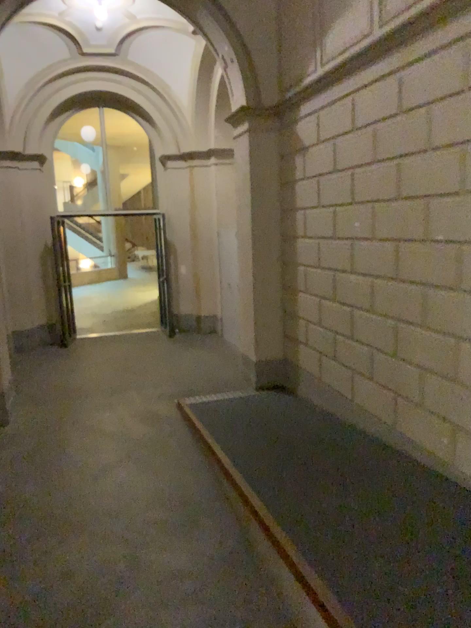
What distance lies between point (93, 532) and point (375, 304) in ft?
8.37

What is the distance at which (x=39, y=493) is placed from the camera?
3.85 metres

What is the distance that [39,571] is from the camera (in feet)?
9.82

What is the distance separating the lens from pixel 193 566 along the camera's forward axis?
298 cm

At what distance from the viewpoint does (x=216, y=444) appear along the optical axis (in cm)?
404

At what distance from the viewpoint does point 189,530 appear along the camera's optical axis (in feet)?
10.9

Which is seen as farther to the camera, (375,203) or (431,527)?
(375,203)

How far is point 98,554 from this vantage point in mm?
3127

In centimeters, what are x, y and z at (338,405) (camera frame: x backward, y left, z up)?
(-480, -93, -85)

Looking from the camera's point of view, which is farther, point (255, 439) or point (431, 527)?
point (255, 439)

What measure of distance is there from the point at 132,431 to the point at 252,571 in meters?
2.29

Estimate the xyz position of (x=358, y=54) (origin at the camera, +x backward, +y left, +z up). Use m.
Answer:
(-3.92, -0.91, 1.92)

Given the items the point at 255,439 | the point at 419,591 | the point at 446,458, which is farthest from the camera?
the point at 255,439

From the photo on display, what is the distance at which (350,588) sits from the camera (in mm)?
2254

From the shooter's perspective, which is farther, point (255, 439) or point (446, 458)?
point (255, 439)

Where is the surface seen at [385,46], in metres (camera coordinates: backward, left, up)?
(-3.60, -1.02, 1.82)

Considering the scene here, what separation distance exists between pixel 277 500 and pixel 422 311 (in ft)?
4.99

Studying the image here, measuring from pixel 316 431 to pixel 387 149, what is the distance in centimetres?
229

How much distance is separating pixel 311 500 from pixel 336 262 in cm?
223

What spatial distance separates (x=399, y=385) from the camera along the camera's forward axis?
12.5ft

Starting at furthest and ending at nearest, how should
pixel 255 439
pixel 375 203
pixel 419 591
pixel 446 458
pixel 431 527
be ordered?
pixel 255 439 > pixel 375 203 > pixel 446 458 > pixel 431 527 > pixel 419 591

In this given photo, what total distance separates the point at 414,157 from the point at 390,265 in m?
0.77

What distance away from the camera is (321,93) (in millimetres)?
4562
